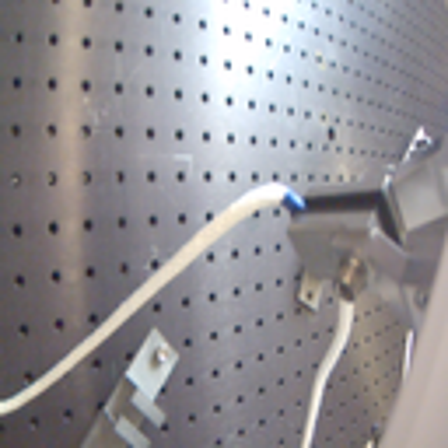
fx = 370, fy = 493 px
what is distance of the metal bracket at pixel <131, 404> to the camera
The camera is 9.4in from the metal bracket at pixel <131, 404>.
